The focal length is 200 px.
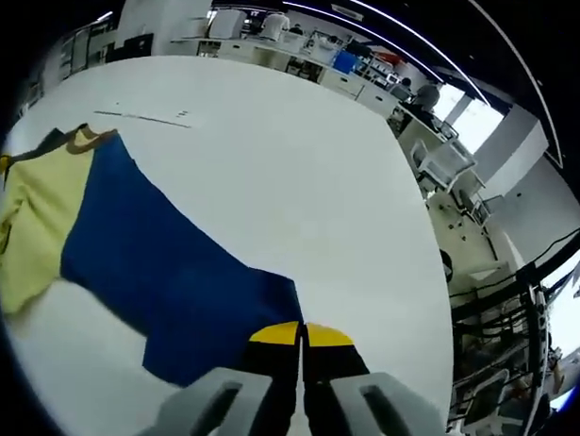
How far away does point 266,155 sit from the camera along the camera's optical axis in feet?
0.841

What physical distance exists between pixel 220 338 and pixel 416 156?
7.217 ft

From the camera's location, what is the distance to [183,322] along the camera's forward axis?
106 millimetres

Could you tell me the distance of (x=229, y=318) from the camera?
11.8cm

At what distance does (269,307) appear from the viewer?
0.129 metres

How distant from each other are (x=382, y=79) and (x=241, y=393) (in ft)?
19.076

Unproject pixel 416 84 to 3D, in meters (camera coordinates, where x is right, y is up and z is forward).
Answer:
(3.143, 3.502, 3.446)

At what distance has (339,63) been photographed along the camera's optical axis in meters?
1.563

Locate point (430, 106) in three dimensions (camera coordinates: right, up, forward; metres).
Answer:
(2.745, 2.304, 2.755)

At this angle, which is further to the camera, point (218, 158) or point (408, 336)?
point (218, 158)

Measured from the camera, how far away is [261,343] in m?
0.078

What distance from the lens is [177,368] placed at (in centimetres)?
8.4

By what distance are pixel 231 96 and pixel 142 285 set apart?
39.2cm

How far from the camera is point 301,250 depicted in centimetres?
18.4

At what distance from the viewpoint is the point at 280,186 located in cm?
22.7

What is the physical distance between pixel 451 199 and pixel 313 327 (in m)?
4.029

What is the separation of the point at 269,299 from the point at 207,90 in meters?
0.446

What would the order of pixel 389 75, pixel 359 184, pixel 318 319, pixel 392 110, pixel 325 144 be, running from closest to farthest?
pixel 318 319 < pixel 359 184 < pixel 325 144 < pixel 392 110 < pixel 389 75

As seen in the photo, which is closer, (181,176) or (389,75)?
(181,176)

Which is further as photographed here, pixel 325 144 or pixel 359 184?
pixel 325 144

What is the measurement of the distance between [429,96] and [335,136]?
4.179 metres

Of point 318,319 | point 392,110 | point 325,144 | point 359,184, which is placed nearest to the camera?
point 318,319

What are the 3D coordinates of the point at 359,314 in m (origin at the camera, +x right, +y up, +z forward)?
(0.064, -0.089, 0.160)
